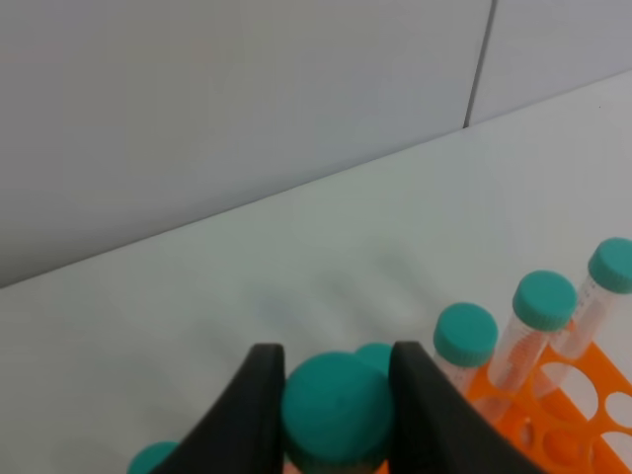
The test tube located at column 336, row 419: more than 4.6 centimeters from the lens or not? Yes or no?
Yes.

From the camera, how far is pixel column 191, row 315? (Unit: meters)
0.34

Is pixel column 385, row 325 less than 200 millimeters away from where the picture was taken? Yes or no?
No.

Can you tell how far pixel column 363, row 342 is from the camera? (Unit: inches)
13

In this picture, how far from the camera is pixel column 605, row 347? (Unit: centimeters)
34

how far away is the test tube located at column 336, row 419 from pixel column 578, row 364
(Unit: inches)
8

